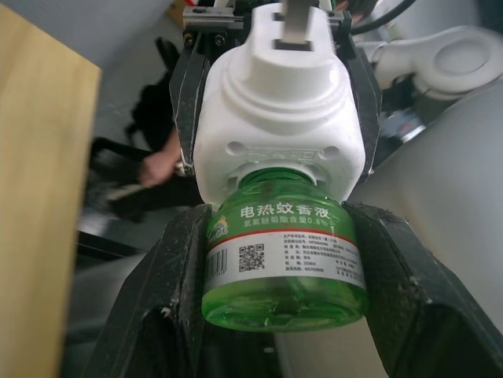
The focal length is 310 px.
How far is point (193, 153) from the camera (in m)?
0.092
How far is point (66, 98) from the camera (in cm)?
45.0
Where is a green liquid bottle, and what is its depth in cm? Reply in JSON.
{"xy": [282, 256], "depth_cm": 6.6}
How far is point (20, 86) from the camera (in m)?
0.400
